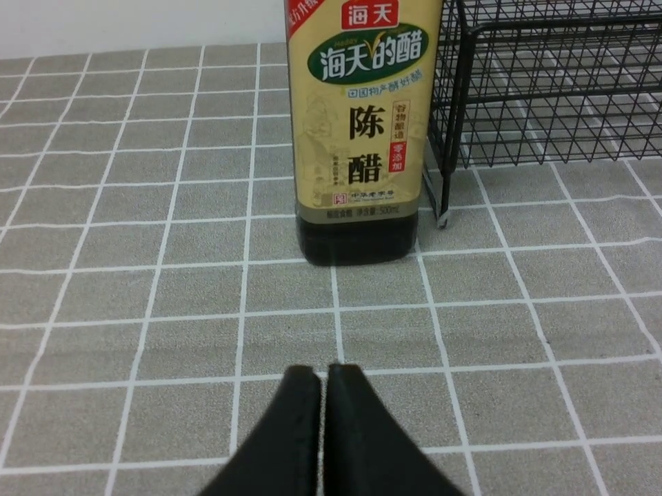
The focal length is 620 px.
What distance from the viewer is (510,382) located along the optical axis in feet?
0.940

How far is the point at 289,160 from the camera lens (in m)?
0.425

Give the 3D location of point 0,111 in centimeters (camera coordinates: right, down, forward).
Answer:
(-24.9, -10.3, 46.4)

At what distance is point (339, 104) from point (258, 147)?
6.95 inches

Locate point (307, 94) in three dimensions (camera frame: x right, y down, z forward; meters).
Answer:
(-0.010, -0.065, 0.266)

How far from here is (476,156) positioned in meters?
0.422

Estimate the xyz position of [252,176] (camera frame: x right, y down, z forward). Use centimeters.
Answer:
(-5.2, -4.8, 40.9)

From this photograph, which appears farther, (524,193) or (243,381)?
(524,193)

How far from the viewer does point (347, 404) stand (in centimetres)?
9.7

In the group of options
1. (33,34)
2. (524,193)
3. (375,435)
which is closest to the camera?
(375,435)

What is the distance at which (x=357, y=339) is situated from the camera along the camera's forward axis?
304mm

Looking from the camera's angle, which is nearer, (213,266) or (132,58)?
(213,266)

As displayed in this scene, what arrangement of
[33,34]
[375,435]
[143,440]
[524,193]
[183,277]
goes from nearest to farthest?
1. [375,435]
2. [143,440]
3. [183,277]
4. [524,193]
5. [33,34]

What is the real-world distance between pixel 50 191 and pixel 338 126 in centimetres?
21.5

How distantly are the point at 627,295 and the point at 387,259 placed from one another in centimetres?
12.6

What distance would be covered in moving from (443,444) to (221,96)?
334 mm

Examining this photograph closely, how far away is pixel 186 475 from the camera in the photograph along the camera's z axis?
0.247 meters

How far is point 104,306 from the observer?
31.6 cm

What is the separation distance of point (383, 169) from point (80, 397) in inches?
6.80

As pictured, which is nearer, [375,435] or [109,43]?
[375,435]

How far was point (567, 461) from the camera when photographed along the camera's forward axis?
0.845 ft

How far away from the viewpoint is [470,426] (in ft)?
0.879

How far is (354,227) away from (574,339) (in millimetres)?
121
